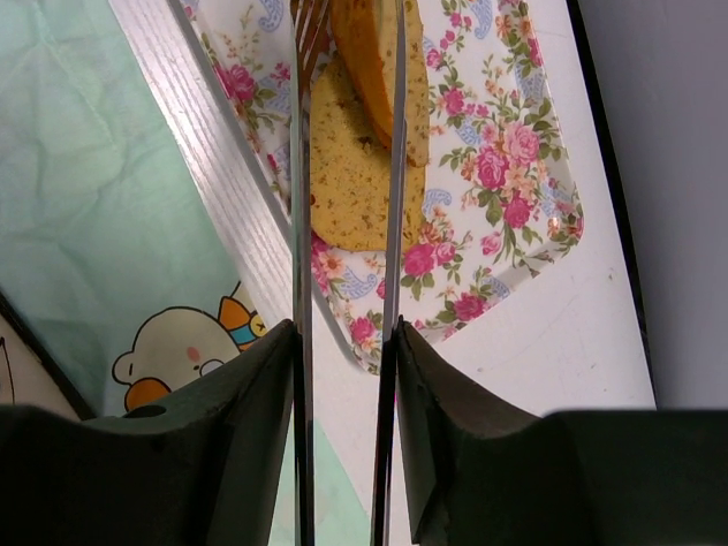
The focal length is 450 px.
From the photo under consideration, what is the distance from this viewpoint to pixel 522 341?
361 mm

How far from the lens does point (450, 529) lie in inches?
2.64

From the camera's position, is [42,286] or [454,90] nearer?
[42,286]

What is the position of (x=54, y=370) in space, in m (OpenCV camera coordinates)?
(-0.143, 0.045, 0.206)

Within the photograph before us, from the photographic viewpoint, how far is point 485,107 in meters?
0.312

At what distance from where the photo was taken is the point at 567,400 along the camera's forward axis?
1.296 ft

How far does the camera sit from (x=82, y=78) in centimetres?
21.2

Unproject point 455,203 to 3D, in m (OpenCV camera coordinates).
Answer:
(0.063, -0.048, 0.312)

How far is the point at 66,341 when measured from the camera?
22.0cm

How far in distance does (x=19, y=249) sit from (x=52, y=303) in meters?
0.029

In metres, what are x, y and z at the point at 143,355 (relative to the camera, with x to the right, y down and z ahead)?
(-0.117, 0.044, 0.238)

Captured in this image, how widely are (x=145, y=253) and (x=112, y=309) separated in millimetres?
33

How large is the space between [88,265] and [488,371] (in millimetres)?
278

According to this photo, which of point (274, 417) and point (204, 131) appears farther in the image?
point (204, 131)

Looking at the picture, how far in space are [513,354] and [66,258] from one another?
1.009ft

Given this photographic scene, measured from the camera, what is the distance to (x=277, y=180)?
0.250 m

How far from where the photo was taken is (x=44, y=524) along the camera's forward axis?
0.037 m

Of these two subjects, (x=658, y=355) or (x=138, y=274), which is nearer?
(x=138, y=274)

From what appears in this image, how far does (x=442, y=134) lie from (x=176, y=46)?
0.165 meters

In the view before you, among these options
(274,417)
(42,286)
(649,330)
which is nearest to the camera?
(274,417)

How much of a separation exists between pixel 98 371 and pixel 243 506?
184 mm

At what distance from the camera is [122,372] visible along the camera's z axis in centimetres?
23.4

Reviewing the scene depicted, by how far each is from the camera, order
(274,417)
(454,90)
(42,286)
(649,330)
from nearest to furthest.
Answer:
(274,417) < (42,286) < (454,90) < (649,330)
